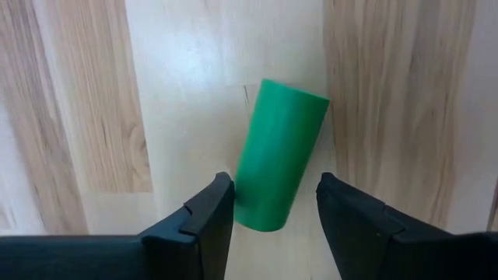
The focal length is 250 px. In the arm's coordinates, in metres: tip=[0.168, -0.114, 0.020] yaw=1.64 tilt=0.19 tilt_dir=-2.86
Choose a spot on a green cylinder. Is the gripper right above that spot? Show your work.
Green cylinder: pixel (278, 154)
Where the gripper would land: (274, 186)
Error right in the picture ≈ 0.001 m
Error up in the picture ≈ 0.016 m
Picture right, in the arm's axes = (cos(yaw), sin(yaw)) = (cos(1.64), sin(1.64)) = (-0.069, 0.998)
Picture up, in the arm's axes = (-sin(yaw), cos(yaw)) = (-0.998, -0.069)
Move = error right × picture right + error up × picture up = 0.001 × (-0.069, 0.998) + 0.016 × (-0.998, -0.069) = (-0.016, 0.000) m
Goal = tip + move = (0.168, -0.114) + (-0.016, 0.000) = (0.152, -0.114) m
Distance to move = √((-0.016)² + 0.000²) = 0.016 m
Lined up (within 0.02 m)? 0.016 < 0.02, so yes
